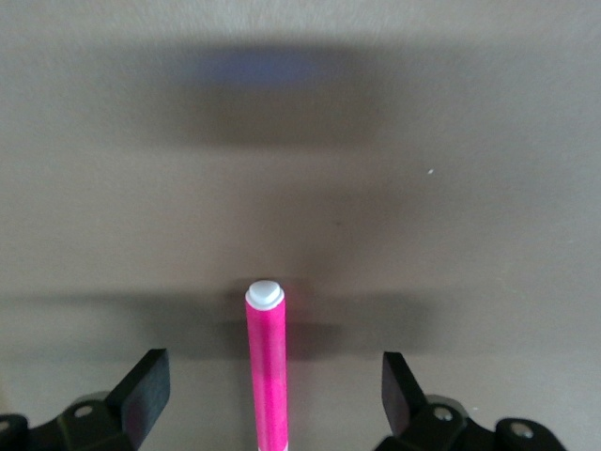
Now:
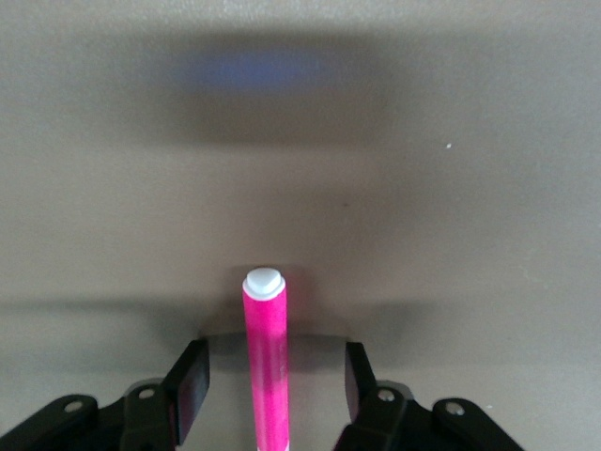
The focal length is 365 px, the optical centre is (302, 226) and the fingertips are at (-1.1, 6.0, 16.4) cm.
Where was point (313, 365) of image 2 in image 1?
[312, 359]
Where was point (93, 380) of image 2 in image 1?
[86, 370]
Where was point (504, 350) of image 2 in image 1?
[503, 342]
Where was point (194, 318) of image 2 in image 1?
[192, 312]
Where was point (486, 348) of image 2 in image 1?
[484, 340]
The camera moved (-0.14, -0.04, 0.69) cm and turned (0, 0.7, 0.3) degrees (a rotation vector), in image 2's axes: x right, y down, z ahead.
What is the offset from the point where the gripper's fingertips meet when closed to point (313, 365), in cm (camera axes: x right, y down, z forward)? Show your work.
Match in image 1: (312, 359)
Lens distortion: small
With the camera's turn undone = (312, 359) rotated by (0, -0.7, -0.3) degrees = (308, 359)
Parallax in y = 359 - 365 = -6 px, too small to triangulate
Depth by eye ≈ 15.9 cm
Right of the camera = (x - centre x) · depth / focal length = (313 - 302) · 15.9 / 365 = 0.5 cm
Down from the camera = (y - centre y) · depth / focal length = (365 - 226) · 15.9 / 365 = 6.1 cm
Offset = (right, down, depth) - fingertips = (0.5, 6.1, 15.9) - (-1.1, 6.0, 16.4) = (1.6, 0.1, -0.5) cm
Between the fingers? yes
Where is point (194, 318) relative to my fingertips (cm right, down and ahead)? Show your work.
Match in image 1: (192, 312)
Lens distortion: small
With the camera's turn undone = (192, 312) rotated by (0, -0.7, -0.3) degrees = (188, 313)
Parallax in x = 188 - 194 = -6 px, too small to triangulate
Depth by eye ≈ 14.7 cm
Right of the camera = (x - centre x) · depth / focal length = (194 - 302) · 14.7 / 365 = -4.3 cm
Down from the camera = (y - centre y) · depth / focal length = (318 - 226) · 14.7 / 365 = 3.7 cm
Offset = (right, down, depth) - fingertips = (-4.3, 3.7, 14.7) - (-1.1, 6.0, 16.4) = (-3.2, -2.3, -1.7) cm
Between the fingers? no
